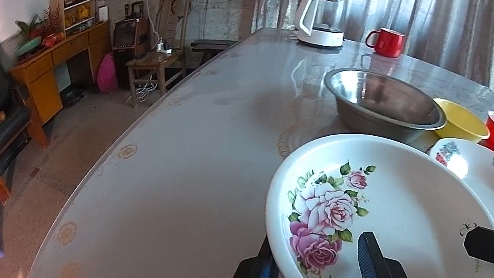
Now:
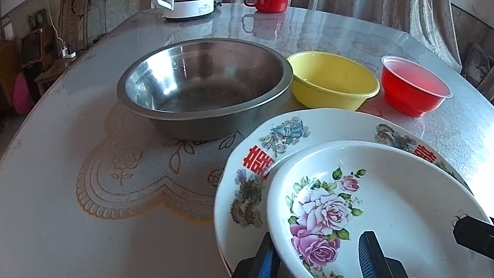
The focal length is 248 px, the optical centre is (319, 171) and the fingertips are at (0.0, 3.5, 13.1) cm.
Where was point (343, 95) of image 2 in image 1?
[471, 134]
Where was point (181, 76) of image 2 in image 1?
[359, 95]
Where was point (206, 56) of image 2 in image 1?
[382, 87]
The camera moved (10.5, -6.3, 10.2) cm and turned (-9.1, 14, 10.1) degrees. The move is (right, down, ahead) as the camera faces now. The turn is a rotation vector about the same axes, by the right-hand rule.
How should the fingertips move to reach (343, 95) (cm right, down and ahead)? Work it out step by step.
In image 1: (471, 134)
Lens distortion: too large to triangulate
Depth by eye ≈ 24.3 cm
Right of the camera ≈ 2.4 cm
Down from the camera ≈ -7.7 cm
From the fingertips = (right, down, depth) − fingertips = (2.4, -7.7, 24.3) − (0.0, 3.5, 13.1) = (2.4, -11.2, 11.2) cm
Between the fingers? no
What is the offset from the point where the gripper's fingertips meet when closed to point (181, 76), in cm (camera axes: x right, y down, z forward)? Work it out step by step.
In image 1: (359, 95)
Lens distortion: too large to triangulate
Depth by eye ≈ 22.9 cm
Right of the camera ≈ -15.3 cm
Down from the camera ≈ -10.6 cm
From the fingertips = (right, down, depth) − fingertips = (-15.3, -10.6, 22.9) − (0.0, 3.5, 13.1) = (-15.3, -14.1, 9.8) cm
Between the fingers? no
